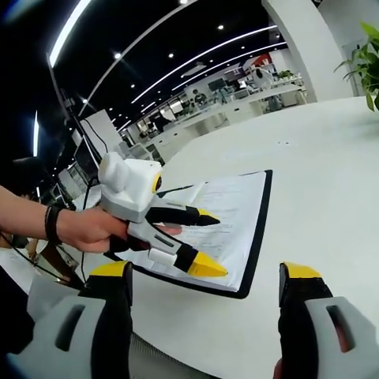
[request] Figure out whether the surface at x=156, y=316 or the folder seen at x=240, y=201 is nearer the camera.
[reply] surface at x=156, y=316
[request] Farther one, the surface at x=199, y=87 or the surface at x=199, y=244?
[reply] surface at x=199, y=87
[request] I need the depth offset of the surface at x=138, y=263 relative to the surface at x=143, y=192, please. [m] Digits only.
[reply] 0.158
